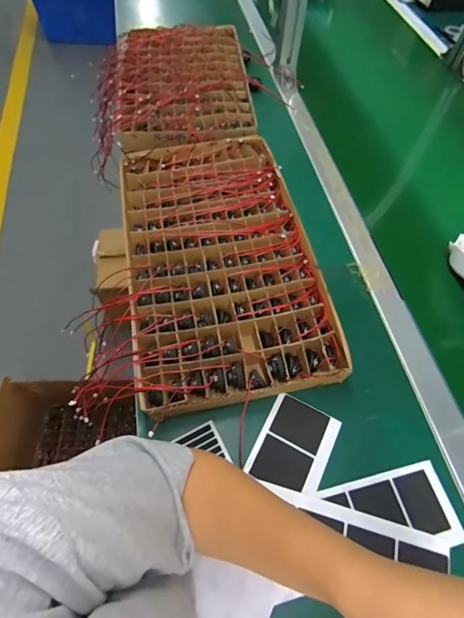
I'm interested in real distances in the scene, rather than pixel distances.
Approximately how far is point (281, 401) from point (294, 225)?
25.9 cm

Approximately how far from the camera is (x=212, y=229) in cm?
53.2

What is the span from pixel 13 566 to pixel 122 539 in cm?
7.2

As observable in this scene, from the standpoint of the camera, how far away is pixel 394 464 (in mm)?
410

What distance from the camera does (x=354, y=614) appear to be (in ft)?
0.622

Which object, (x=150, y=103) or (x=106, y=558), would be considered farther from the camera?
(x=150, y=103)

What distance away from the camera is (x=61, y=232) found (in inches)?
66.18

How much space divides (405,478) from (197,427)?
242mm

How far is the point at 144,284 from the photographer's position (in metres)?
0.471

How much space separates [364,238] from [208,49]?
0.578 metres

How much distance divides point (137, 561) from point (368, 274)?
0.464 metres

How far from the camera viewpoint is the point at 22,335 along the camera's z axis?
162.9cm

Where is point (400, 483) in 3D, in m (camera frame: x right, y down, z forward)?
(0.188, 0.195, 0.399)

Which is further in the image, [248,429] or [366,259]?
[366,259]

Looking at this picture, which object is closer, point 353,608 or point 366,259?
point 353,608

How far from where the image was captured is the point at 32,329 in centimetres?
165.1

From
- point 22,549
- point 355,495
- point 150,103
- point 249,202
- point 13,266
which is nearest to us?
point 22,549

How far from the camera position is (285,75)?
78.3 centimetres

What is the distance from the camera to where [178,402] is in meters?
0.396

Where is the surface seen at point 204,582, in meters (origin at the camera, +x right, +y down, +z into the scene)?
(-0.027, 0.267, 0.350)

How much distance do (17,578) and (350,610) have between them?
6.67 inches

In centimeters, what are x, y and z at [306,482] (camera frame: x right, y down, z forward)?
(8.2, 19.3, 39.9)

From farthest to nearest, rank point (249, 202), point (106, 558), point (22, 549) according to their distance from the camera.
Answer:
point (249, 202)
point (106, 558)
point (22, 549)
